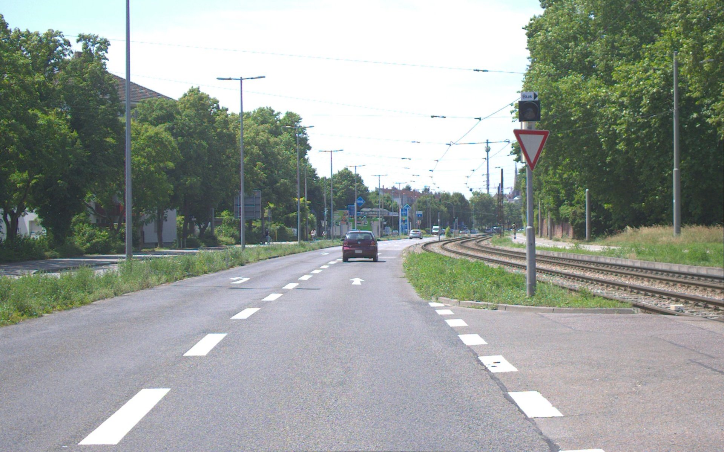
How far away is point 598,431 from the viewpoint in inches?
364

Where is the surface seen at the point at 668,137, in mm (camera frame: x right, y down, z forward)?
(18486, -4986, 77484)

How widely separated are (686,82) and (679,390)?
57966 mm

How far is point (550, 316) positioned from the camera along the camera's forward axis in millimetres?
21074

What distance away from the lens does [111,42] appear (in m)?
78.6

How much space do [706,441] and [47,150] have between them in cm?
6168

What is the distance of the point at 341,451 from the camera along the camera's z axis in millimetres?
8635

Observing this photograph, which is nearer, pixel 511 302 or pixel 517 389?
pixel 517 389

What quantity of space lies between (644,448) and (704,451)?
40cm

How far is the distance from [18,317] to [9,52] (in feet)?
123

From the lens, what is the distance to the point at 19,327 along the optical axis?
20.1 meters

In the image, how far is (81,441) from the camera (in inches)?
357

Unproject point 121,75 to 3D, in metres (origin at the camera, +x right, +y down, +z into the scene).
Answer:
(-14.38, -8.82, 78.23)

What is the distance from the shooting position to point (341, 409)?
1070cm

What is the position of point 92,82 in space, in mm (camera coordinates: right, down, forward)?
(-16138, -8352, 78176)

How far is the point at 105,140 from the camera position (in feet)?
249

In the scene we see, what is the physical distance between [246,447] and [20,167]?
192 ft

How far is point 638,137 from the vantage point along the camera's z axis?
78541mm

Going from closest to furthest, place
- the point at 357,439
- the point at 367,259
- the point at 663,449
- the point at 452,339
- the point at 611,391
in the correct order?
1. the point at 663,449
2. the point at 357,439
3. the point at 611,391
4. the point at 452,339
5. the point at 367,259

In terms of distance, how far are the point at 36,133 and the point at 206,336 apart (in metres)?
42.6

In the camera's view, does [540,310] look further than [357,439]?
Yes

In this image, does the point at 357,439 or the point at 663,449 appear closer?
the point at 663,449

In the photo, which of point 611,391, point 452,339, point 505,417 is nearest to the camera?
point 505,417
